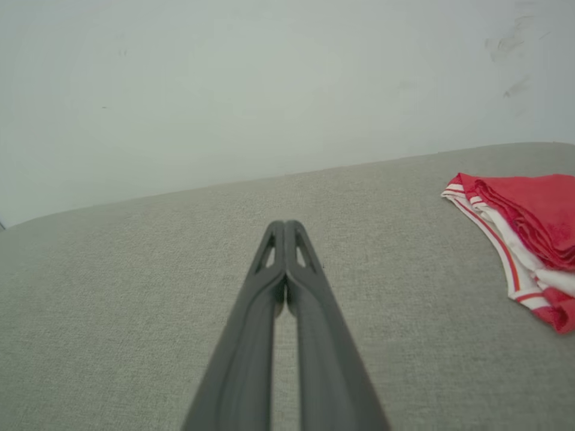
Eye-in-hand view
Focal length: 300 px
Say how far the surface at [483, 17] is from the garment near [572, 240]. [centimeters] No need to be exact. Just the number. 48
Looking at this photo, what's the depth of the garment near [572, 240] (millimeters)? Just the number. 198
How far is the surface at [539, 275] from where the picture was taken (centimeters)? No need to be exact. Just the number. 21
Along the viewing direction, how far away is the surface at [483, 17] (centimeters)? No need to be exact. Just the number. 49
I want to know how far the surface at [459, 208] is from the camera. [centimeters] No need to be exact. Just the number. 31
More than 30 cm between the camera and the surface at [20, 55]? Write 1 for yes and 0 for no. 1
